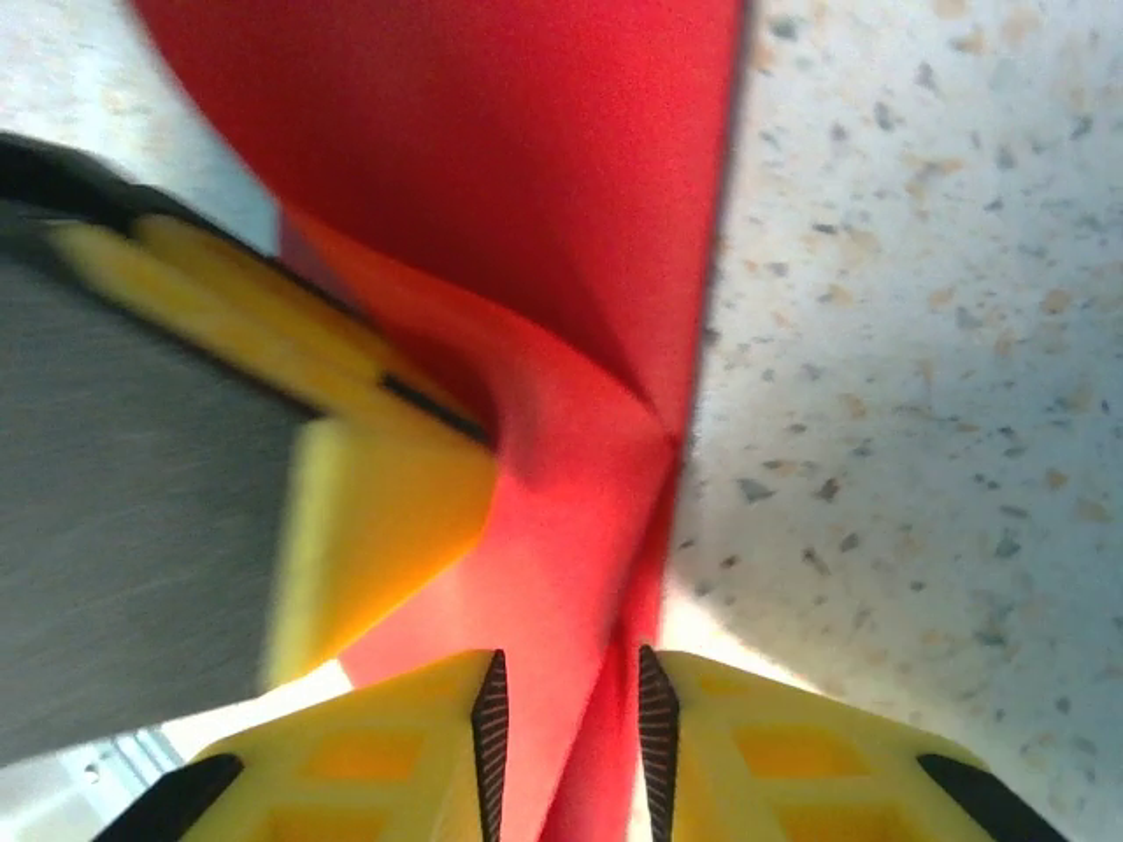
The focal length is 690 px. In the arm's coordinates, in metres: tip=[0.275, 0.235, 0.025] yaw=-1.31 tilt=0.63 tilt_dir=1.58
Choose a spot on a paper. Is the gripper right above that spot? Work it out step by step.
Paper: at (579, 581)
Where the gripper would land: (640, 619)
Offset right in the picture ≈ -0.011 m
Offset up in the picture ≈ 0.004 m
Picture right, in the arm's axes = (cos(yaw), sin(yaw)) = (cos(-1.31), sin(-1.31)) = (0.258, -0.966)
Picture up, in the arm's axes = (-sin(yaw), cos(yaw)) = (0.966, 0.258)
Move = offset right × picture right + offset up × picture up = -0.011 × (0.258, -0.966) + 0.004 × (0.966, 0.258) = (0.001, 0.012) m
New position = tip + move = (0.275, 0.235) + (0.001, 0.012) = (0.276, 0.247) m
Length of the move = √(0.001² + 0.012²) = 0.012 m
Lined up (within 0.02 m)? 0.012 < 0.02, so yes
